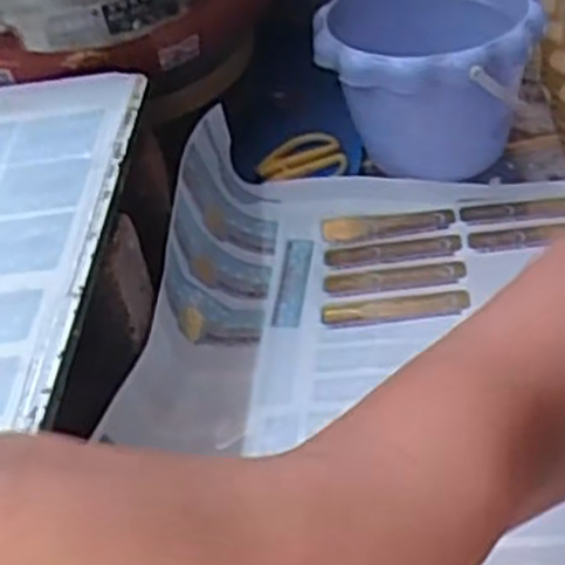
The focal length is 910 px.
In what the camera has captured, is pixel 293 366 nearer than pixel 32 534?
No

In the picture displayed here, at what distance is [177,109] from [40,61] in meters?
0.110

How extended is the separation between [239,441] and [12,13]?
27.5cm

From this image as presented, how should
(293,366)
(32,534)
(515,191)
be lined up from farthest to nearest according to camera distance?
(515,191), (293,366), (32,534)

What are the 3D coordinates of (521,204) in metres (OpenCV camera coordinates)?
(0.172, -0.056, 0.640)

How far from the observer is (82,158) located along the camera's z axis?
20.00 inches

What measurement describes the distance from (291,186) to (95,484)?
0.529 meters

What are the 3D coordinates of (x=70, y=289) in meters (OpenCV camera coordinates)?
(-0.094, 0.004, 0.432)

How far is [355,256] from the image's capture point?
0.626 meters

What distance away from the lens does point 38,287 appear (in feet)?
1.436

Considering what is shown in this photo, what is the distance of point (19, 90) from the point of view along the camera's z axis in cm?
58.5

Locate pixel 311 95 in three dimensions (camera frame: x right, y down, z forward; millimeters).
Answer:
(28, -161, 806)

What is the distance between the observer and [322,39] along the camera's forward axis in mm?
632

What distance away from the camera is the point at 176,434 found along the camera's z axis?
52.1 cm

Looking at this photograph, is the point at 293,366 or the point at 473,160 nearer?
the point at 293,366

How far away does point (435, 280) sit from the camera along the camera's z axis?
59.8 cm

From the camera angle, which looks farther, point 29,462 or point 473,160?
point 473,160

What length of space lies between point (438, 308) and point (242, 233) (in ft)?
0.509

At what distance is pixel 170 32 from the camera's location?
59.0 centimetres

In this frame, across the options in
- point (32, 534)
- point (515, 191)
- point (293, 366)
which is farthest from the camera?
point (515, 191)

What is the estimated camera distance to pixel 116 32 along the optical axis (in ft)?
1.885

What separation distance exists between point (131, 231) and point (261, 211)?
18.0 cm

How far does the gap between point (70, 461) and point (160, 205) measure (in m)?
0.397
